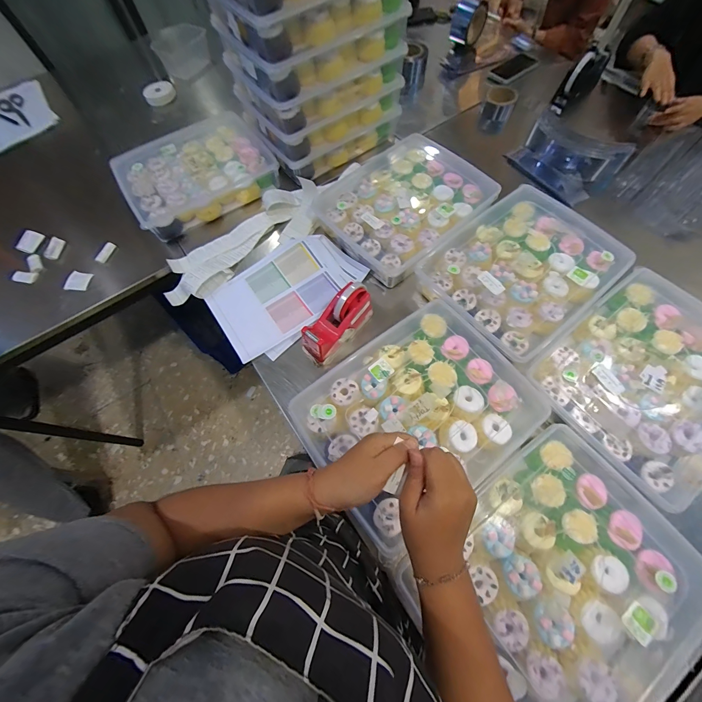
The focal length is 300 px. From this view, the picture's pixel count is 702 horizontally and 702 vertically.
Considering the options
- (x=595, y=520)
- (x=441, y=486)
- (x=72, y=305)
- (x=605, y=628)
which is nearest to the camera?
(x=441, y=486)

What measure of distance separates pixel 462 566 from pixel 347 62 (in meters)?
0.943

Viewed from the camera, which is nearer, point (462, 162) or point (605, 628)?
point (605, 628)

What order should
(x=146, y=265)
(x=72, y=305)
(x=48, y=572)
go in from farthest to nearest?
(x=146, y=265)
(x=72, y=305)
(x=48, y=572)

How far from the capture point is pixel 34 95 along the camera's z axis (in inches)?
42.90

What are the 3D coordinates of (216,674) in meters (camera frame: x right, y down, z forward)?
(-0.072, 0.172, 0.160)

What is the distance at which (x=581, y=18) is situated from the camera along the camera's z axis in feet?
3.578

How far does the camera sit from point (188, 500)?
31.9cm

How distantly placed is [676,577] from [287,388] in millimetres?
661

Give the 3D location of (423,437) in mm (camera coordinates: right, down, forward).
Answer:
(119, 143, 497)

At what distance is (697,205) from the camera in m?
0.709

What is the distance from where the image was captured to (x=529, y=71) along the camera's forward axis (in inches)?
38.62

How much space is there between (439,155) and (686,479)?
813mm

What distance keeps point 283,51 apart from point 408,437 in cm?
75.3

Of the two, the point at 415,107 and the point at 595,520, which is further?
the point at 415,107

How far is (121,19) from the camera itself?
5.771 feet

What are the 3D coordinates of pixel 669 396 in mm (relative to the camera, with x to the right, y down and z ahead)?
(529, 76, 499)

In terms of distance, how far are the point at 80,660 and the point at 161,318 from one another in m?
1.535

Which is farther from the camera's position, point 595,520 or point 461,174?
point 461,174

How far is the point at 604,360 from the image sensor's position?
530 mm

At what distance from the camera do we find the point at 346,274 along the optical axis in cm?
69.6

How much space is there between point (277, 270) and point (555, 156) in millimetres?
825

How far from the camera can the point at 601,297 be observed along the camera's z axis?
0.581 metres
